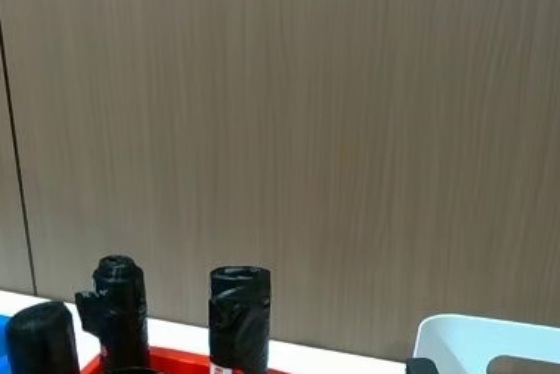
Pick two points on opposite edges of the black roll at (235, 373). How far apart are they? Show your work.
Real size ≈ 4.1 cm
Opposite edges: (210, 373), (265, 373)
Apparent size = 265 - 210 = 55 px
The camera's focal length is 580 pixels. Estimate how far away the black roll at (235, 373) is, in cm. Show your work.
Distance from the camera = focal length * real size / apparent size = 580 * 4.1 / 55 = 43.2 cm
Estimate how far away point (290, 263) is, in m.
0.624
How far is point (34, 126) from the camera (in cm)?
67.2
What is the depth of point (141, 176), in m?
0.649
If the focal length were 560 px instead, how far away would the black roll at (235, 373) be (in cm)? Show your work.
Distance from the camera = focal length * real size / apparent size = 560 * 4.1 / 55 = 41.7 cm
